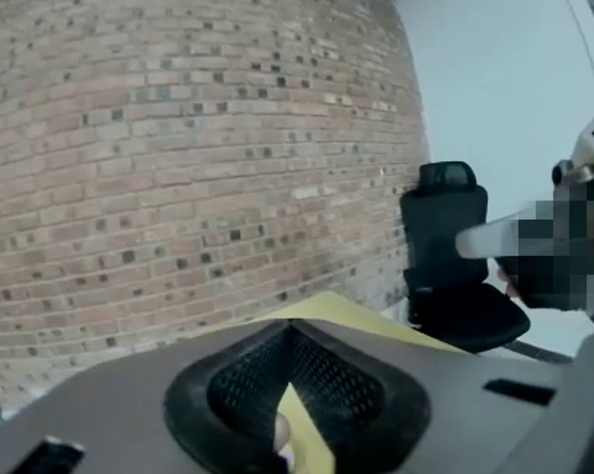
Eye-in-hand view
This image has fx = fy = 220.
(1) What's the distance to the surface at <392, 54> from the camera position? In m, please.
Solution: Around 1.018 meters.
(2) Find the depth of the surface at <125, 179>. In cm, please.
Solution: I'd say 57.6 centimeters.
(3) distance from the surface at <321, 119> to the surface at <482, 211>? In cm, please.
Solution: My estimate is 101.3 centimeters.
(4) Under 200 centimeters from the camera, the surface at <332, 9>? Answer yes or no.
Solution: yes
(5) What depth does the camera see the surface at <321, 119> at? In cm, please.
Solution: Roughly 86.9 centimeters.
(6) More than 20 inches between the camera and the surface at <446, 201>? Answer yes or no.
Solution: yes
